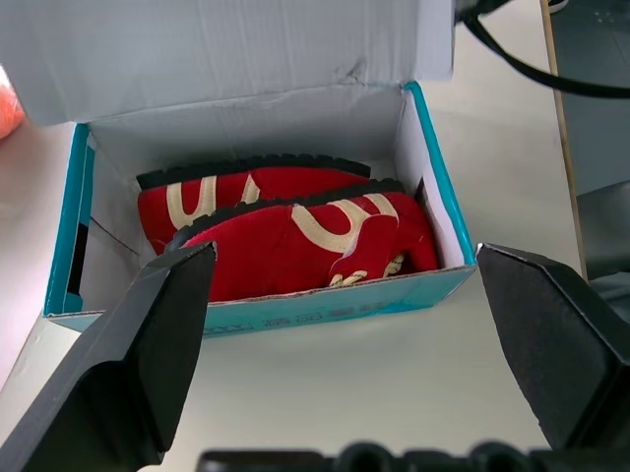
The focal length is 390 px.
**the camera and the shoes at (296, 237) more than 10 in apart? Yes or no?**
No

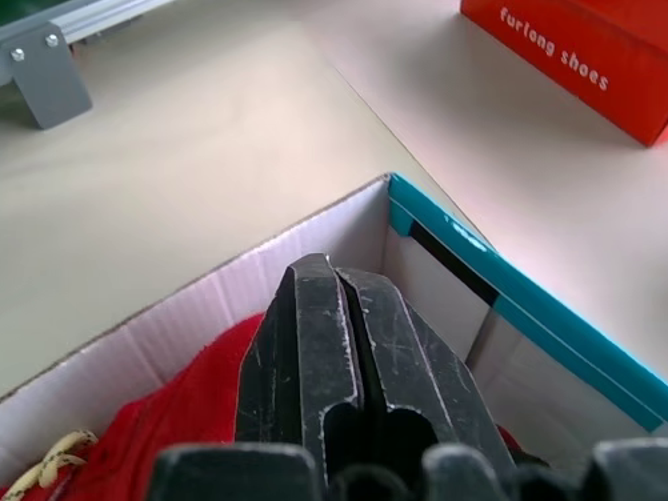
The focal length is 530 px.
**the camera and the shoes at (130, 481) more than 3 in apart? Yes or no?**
Yes

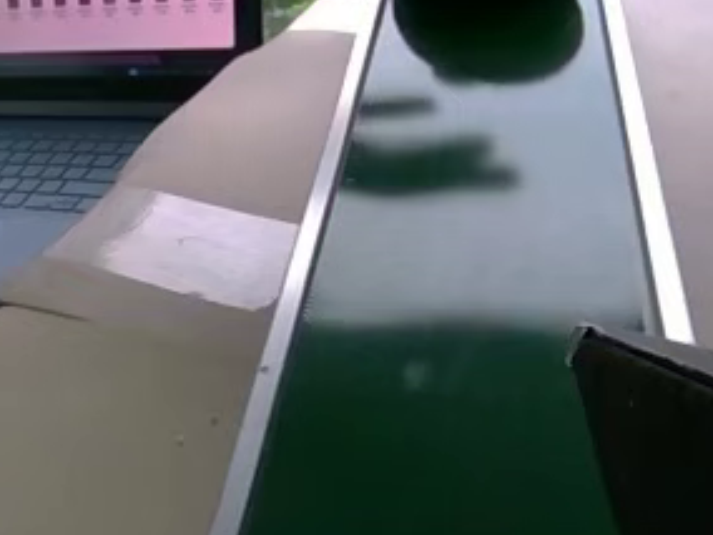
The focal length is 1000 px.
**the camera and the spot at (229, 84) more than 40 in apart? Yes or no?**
No

